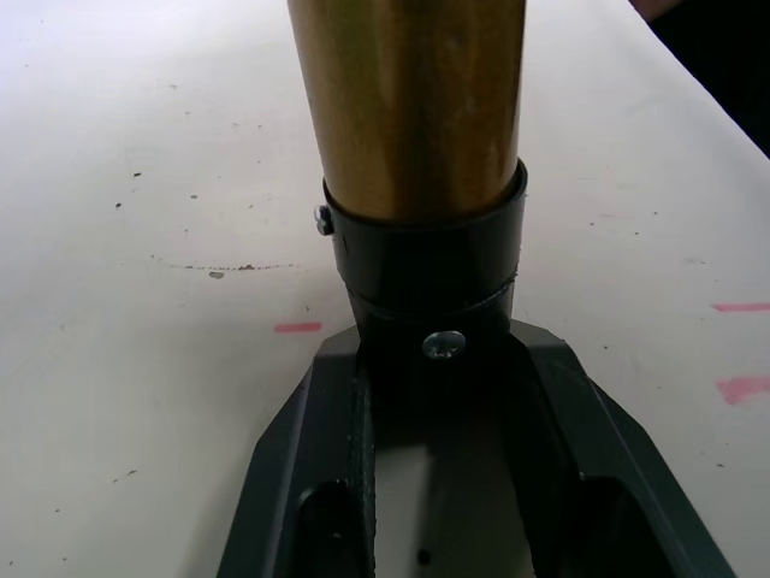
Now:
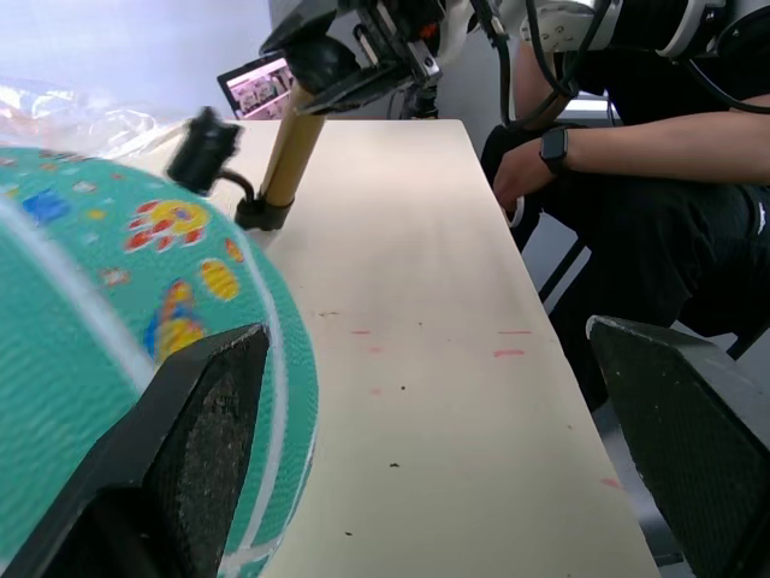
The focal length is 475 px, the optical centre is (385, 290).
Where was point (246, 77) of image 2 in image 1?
out of view
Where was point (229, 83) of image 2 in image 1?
out of view
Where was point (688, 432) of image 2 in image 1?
on the gripper
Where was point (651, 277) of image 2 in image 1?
out of view
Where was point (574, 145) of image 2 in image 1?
out of view
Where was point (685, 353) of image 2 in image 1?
on the gripper
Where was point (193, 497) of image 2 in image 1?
on the gripper
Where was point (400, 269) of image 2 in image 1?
hidden
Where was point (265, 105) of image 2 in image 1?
out of view
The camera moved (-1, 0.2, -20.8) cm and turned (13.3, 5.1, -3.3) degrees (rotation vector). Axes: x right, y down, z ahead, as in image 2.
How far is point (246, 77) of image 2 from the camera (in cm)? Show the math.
Same point in image 1: out of view, so can't triangulate
Estimated depth ≈ 92.5 cm
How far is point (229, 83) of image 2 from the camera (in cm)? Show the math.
Same point in image 1: out of view, so can't triangulate
Estimated depth ≈ 88.0 cm
